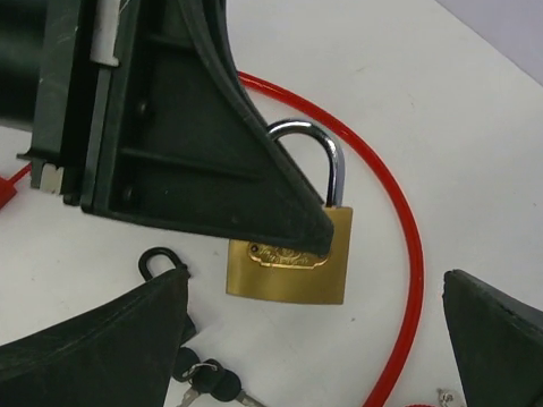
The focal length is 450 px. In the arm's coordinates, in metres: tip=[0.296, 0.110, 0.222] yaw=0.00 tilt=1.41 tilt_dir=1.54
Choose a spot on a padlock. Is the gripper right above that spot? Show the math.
Padlock: pixel (293, 263)
Where the gripper would land: (304, 308)
Offset right in the image ≈ -0.006 m
Offset up in the image ≈ 0.014 m
Image right, in the arm's axes = (cos(yaw), sin(yaw)) = (cos(0.00), sin(0.00)) = (1.000, 0.000)
Image up, in the arm's axes = (-sin(yaw), cos(yaw)) = (0.000, 1.000)
Move = offset right · image right + offset up · image up = -0.006 · (1.000, 0.000) + 0.014 · (0.000, 1.000) = (-0.006, 0.014) m
Goal = tip + move = (0.296, 0.110) + (-0.006, 0.014) = (0.290, 0.124) m
Distance to move = √((-0.006)² + 0.014²) = 0.015 m
Lined up (within 0.02 m)? 0.015 < 0.02, so yes
